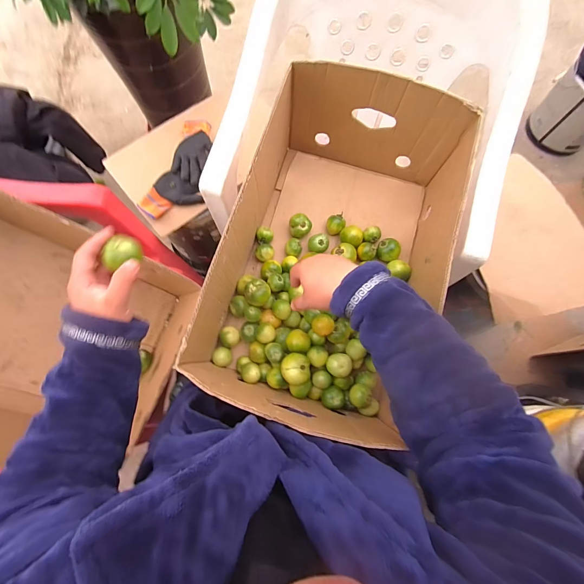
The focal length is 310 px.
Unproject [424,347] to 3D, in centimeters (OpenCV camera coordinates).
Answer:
(14.4, 6.0, 33.3)

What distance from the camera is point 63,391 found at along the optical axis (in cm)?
34.9

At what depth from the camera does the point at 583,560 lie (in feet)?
0.718

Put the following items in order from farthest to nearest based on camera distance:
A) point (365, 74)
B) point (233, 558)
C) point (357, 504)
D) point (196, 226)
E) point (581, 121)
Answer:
point (581, 121)
point (196, 226)
point (365, 74)
point (357, 504)
point (233, 558)

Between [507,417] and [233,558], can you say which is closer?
[233,558]

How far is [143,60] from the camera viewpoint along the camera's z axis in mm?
950

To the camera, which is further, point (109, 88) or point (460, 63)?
point (109, 88)

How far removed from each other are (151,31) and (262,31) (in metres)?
0.234

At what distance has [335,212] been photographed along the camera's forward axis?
25.83 inches

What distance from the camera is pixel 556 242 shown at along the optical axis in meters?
0.829

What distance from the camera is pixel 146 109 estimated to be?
107.9 centimetres

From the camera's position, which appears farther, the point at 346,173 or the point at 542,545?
the point at 346,173

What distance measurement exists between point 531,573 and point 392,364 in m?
0.187

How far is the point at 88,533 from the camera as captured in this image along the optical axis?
0.171m

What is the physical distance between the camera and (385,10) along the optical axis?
59.6 centimetres

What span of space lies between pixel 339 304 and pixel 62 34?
2.158 m

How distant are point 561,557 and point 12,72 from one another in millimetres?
2279

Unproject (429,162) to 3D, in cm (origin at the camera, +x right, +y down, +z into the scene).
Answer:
(27.5, -25.9, 61.8)

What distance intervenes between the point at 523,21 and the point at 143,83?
1.023 m

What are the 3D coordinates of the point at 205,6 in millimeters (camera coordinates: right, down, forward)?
(-204, -675, 729)

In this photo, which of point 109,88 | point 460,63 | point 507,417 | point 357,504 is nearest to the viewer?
point 357,504

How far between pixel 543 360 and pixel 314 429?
817mm

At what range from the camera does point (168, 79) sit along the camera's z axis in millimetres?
1004
